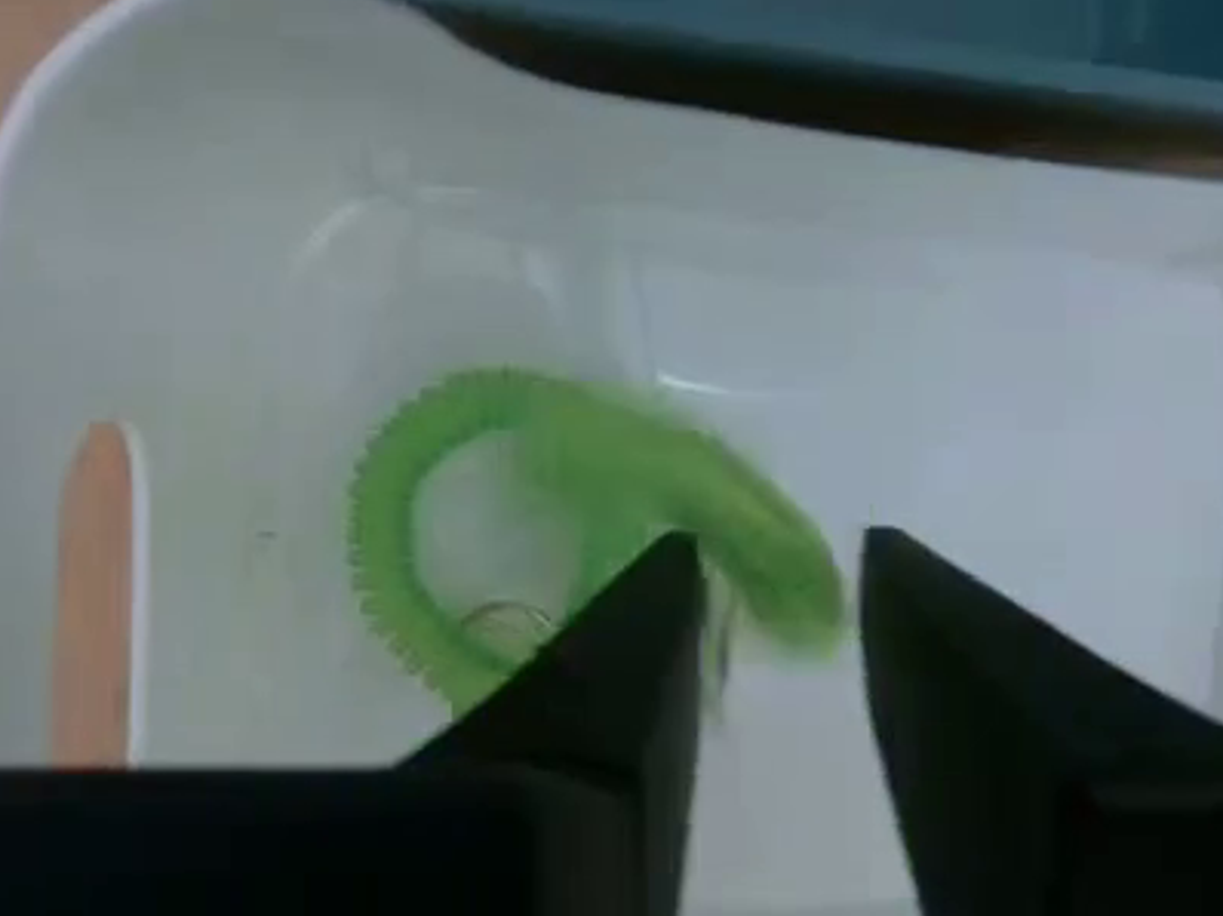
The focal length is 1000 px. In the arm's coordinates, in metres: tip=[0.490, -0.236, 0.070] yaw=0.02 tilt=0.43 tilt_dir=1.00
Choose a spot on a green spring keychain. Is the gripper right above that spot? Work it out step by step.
Green spring keychain: at (597, 536)
Spot straight below the gripper: (662, 512)
Error right in the image ≈ -0.010 m
Error up in the image ≈ -0.004 m
Image right, in the arm's axes = (cos(yaw), sin(yaw)) = (cos(0.02), sin(0.02)) = (1.000, 0.020)
Image up, in the arm's axes = (-sin(yaw), cos(yaw)) = (-0.020, 1.000)
Move = error right · image right + error up · image up = -0.010 · (1.000, 0.020) + (-0.004) · (-0.020, 1.000) = (-0.010, -0.004) m
Target = tip + move = (0.490, -0.236) + (-0.010, -0.004) = (0.480, -0.240) m
Length of the move = √((-0.010)² + (-0.004)²) = 0.011 m
Lined up (within 0.02 m)? 0.011 < 0.02, so yes
